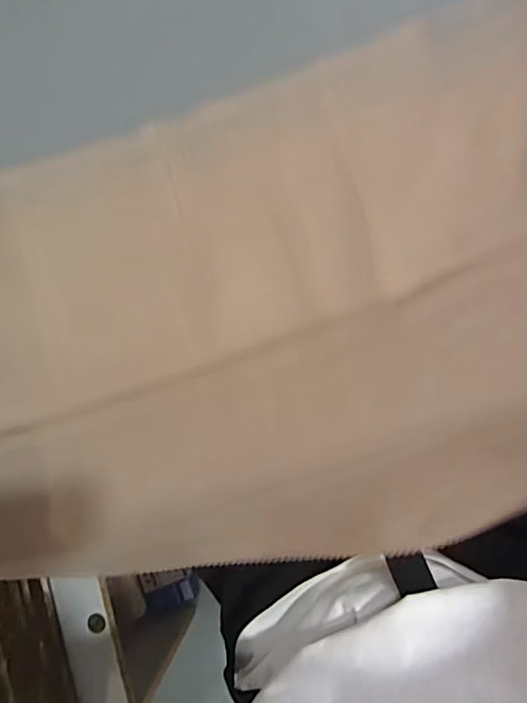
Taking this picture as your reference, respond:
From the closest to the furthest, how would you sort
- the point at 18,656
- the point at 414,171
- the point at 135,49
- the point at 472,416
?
the point at 414,171 → the point at 472,416 → the point at 135,49 → the point at 18,656

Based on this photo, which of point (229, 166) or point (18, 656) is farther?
point (18, 656)

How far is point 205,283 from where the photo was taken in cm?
38.6

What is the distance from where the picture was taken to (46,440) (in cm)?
39.8

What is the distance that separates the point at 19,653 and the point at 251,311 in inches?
24.00

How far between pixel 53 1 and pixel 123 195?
18.9 centimetres

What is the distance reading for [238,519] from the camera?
0.434 metres

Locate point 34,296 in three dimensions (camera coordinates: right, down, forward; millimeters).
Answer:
(-172, -44, 401)

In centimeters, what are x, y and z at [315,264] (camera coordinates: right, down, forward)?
(4.2, -6.7, 37.0)

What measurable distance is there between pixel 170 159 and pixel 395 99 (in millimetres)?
177

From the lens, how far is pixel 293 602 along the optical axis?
480 millimetres

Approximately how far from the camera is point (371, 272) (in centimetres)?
36.7

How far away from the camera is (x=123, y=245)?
394mm

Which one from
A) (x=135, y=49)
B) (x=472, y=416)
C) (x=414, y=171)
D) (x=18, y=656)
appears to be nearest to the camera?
(x=414, y=171)

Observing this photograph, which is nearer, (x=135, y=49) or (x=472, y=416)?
(x=472, y=416)

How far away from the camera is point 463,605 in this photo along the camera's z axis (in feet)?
1.203

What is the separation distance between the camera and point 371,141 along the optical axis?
1.177 feet

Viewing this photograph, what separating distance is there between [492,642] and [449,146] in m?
0.359

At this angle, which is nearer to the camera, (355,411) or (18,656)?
(355,411)

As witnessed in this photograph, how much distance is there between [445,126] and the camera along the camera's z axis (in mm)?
352

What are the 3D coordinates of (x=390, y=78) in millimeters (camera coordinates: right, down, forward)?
(97, -204, 352)

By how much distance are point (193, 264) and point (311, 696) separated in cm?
32.3

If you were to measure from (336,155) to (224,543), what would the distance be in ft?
1.102
